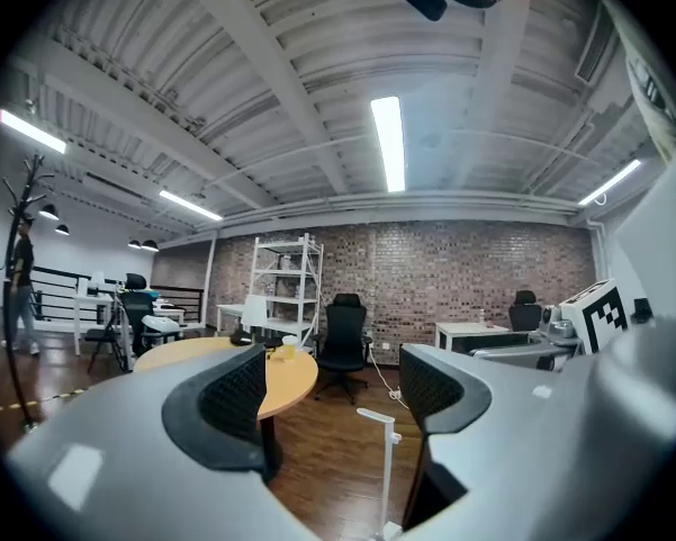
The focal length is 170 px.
Between the point at [194, 292] and the point at [333, 308], the one closer to the camera is the point at [333, 308].
The camera is separated from the point at [441, 271] by 2.33 metres.
Looking through the camera, the point at [288, 201] is about 3.29 metres away.
From the lens, the point at [213, 260] is about 3.81 metres away.
